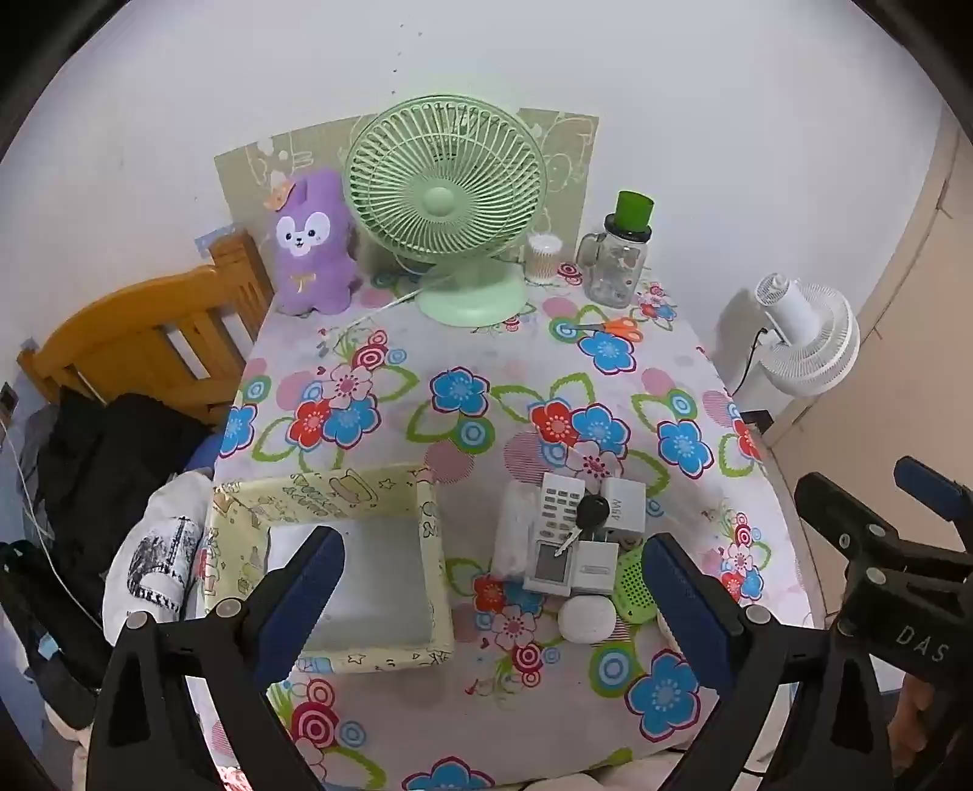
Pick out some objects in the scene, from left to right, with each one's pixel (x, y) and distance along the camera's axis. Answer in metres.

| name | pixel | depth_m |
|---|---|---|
| purple plush toy | [315, 270] | 0.476 |
| green electric fan | [446, 182] | 0.306 |
| cotton swab container | [543, 252] | 0.540 |
| white remote control | [550, 569] | 0.324 |
| white power adapter | [595, 564] | 0.317 |
| orange scissors | [626, 328] | 0.540 |
| white power adapter | [626, 499] | 0.356 |
| green electric fan | [634, 603] | 0.313 |

